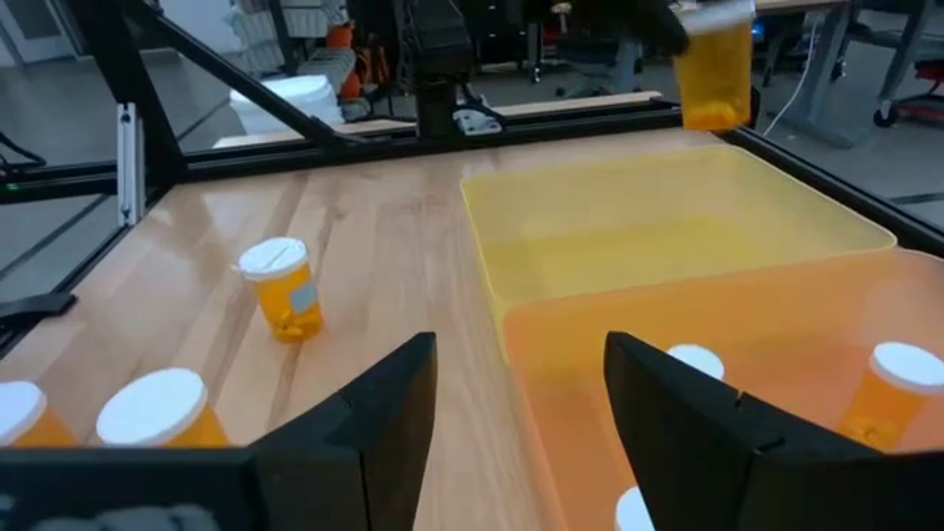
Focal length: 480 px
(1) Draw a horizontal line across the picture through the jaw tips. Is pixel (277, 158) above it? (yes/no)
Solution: yes
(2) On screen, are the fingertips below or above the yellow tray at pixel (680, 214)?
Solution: below
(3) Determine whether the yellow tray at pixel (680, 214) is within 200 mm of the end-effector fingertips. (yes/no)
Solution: no
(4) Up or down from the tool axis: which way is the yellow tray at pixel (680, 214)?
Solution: down
